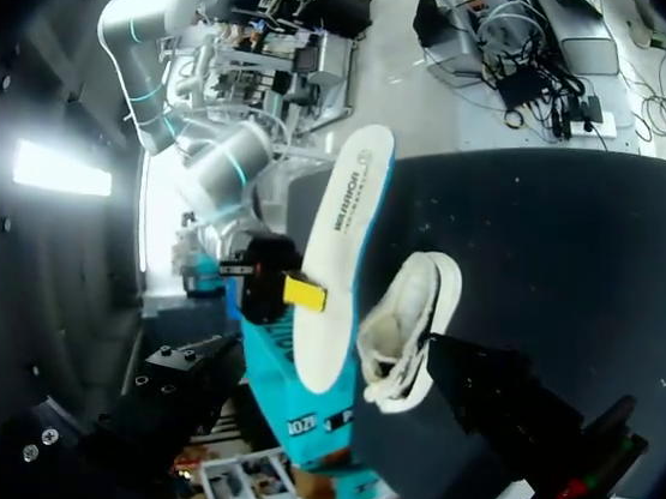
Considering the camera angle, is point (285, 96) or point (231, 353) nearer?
point (231, 353)

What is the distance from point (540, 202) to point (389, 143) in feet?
0.60

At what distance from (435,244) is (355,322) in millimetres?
203

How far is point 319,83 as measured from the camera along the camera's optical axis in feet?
5.65

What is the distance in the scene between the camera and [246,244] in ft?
0.91

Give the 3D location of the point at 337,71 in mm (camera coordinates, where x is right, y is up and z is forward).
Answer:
(33, 1348, 1578)

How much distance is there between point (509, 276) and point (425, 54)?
38.16 inches

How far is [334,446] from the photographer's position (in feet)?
1.61

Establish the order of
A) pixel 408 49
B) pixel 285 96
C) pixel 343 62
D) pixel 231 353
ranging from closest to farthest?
pixel 231 353, pixel 408 49, pixel 343 62, pixel 285 96

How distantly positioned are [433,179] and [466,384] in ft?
1.03

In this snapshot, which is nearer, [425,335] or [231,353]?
[231,353]

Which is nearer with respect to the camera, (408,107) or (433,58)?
(433,58)

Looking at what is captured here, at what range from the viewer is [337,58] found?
1.55 m

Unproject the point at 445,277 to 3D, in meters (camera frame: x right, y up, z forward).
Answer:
(0.136, -0.034, 0.283)

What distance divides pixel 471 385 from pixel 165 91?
2.374 feet

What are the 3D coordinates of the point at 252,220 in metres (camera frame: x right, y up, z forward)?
(-0.122, 0.045, 0.372)

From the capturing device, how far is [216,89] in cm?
300.7

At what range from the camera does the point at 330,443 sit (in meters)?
0.48

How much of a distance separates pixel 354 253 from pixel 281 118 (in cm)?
327.8

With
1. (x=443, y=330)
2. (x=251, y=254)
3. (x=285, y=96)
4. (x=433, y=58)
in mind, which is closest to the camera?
(x=251, y=254)

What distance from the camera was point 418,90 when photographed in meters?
1.16

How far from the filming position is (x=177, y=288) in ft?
15.82

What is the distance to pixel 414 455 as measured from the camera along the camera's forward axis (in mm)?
335
